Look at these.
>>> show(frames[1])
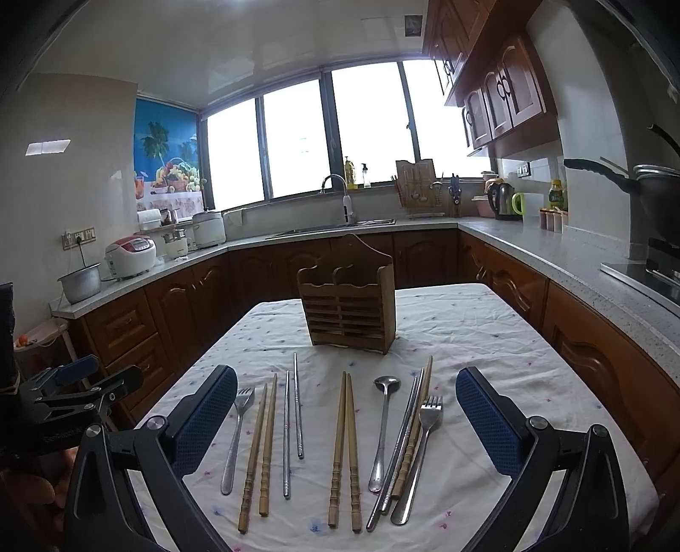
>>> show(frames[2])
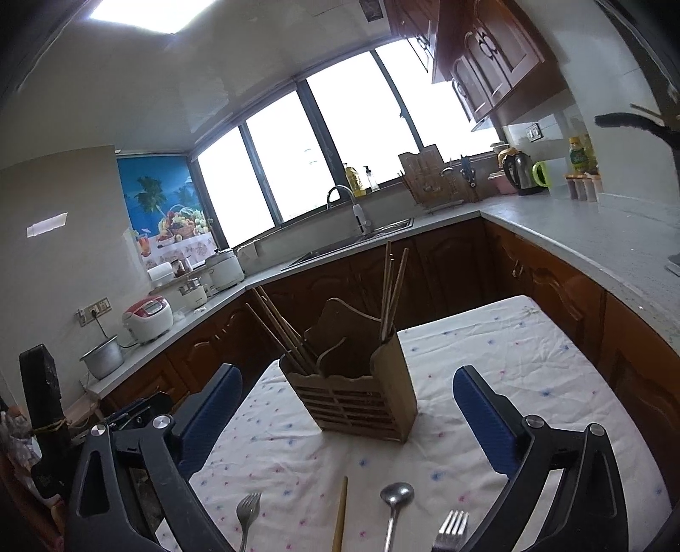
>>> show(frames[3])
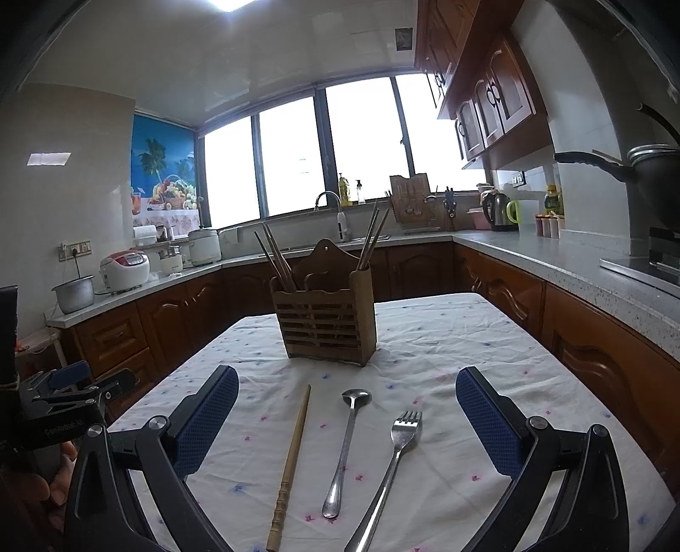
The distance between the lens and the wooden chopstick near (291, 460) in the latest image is 19.1 centimetres.
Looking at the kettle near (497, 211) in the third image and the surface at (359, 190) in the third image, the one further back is the surface at (359, 190) in the third image.
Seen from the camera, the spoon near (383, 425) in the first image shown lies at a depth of 24.5 centimetres.
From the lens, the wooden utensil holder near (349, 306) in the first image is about 37.7 centimetres away.
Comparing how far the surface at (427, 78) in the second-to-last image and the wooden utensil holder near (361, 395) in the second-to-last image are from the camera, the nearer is the wooden utensil holder near (361, 395) in the second-to-last image.
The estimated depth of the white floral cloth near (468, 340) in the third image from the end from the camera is 36.7 centimetres.
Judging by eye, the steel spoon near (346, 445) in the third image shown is 20.6 centimetres from the camera.
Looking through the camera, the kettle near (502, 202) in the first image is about 116.2 centimetres away.
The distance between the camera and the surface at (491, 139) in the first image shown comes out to 105.9 centimetres.
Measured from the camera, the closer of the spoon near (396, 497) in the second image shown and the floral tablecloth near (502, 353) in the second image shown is the spoon.
